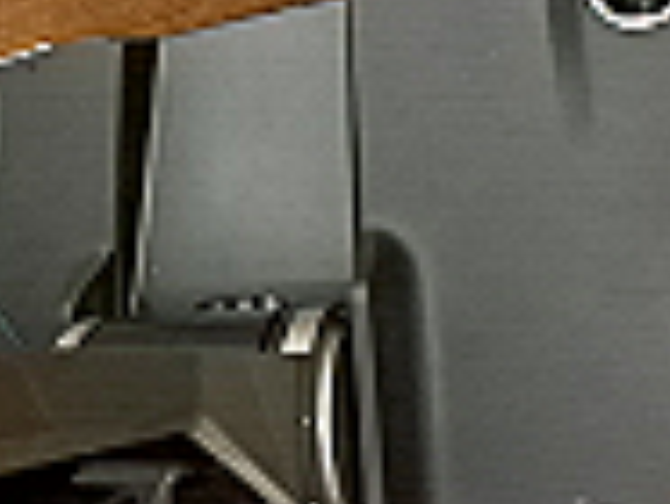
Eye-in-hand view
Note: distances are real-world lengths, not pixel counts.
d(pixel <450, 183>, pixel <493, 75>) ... 7.4 cm
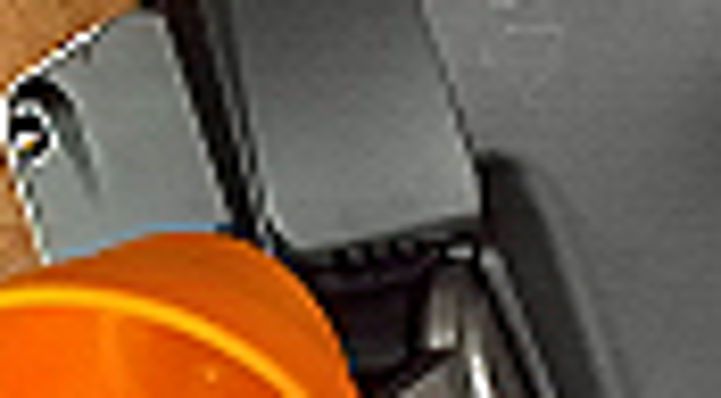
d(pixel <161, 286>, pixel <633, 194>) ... 36.2 cm
